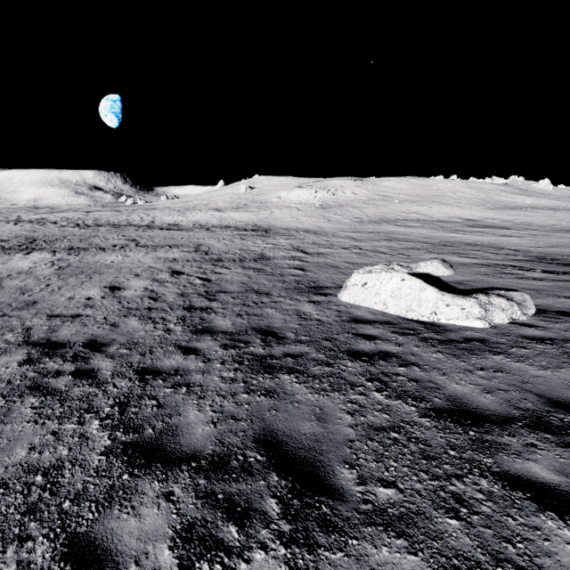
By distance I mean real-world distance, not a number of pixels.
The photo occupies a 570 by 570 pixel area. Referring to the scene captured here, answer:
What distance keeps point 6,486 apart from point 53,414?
129 centimetres

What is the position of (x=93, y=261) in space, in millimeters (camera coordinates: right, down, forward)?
(-11490, -1419, 17141)

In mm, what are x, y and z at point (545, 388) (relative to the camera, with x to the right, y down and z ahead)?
(4074, 1623, 4457)

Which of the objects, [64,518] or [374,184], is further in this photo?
[374,184]

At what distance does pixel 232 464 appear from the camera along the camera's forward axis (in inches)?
127

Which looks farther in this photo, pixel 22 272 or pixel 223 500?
pixel 22 272

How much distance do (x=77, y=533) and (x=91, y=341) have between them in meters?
5.36

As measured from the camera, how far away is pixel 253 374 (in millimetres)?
5191

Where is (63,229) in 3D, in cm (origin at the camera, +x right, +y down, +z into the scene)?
(-2652, -667, 3416)

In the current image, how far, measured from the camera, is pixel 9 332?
7695 mm

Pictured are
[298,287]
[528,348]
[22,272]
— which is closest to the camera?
[528,348]

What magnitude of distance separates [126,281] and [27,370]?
7741 mm

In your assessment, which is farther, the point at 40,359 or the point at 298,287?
the point at 298,287

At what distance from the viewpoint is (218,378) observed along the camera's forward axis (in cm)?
510

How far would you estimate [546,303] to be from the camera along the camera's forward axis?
908 centimetres

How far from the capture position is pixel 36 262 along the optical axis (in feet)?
55.6

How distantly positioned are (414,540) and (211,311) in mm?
7602

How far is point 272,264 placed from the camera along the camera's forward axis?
53.4 ft

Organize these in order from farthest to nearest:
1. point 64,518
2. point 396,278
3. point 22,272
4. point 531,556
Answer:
point 22,272 → point 396,278 → point 64,518 → point 531,556

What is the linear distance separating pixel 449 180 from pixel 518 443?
3070 inches

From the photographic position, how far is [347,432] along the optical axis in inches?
144

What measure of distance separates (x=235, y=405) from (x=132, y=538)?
194 centimetres

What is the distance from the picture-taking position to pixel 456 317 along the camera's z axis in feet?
24.6
